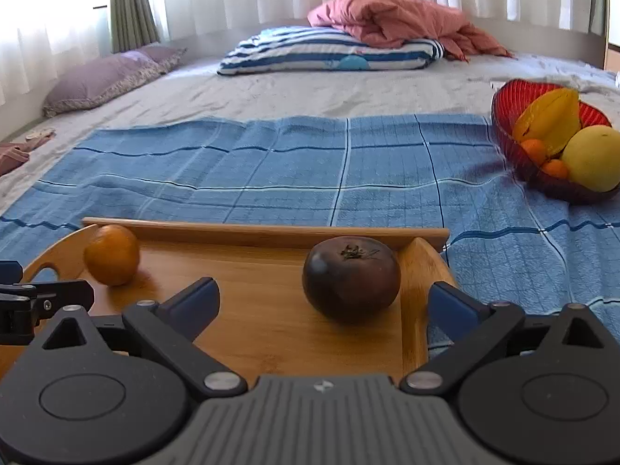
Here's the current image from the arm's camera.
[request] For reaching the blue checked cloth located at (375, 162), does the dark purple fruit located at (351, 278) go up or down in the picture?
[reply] up
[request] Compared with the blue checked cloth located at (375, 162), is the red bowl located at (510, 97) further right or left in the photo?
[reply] right
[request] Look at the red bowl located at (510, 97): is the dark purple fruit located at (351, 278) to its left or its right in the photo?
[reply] left
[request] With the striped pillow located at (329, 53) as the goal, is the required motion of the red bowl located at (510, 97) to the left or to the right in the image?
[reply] left
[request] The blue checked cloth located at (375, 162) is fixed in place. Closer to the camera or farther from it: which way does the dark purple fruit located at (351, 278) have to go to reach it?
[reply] farther
